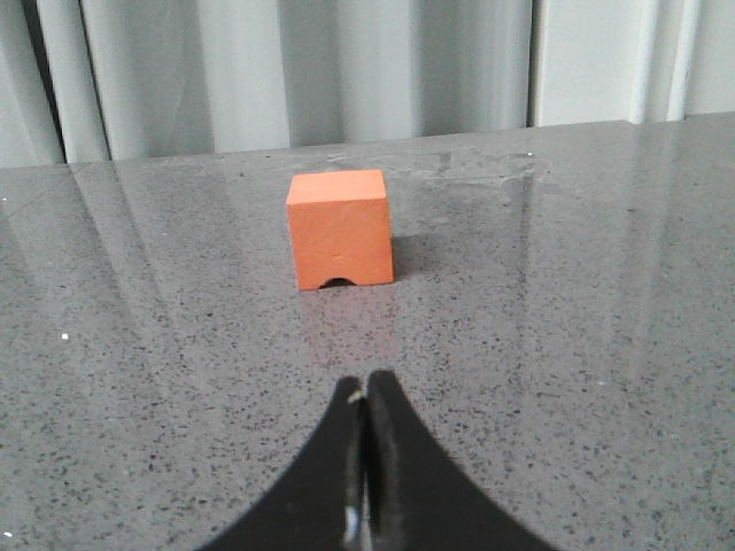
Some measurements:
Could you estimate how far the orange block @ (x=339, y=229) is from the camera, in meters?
0.350 meters

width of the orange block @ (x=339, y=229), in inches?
2.5 inches

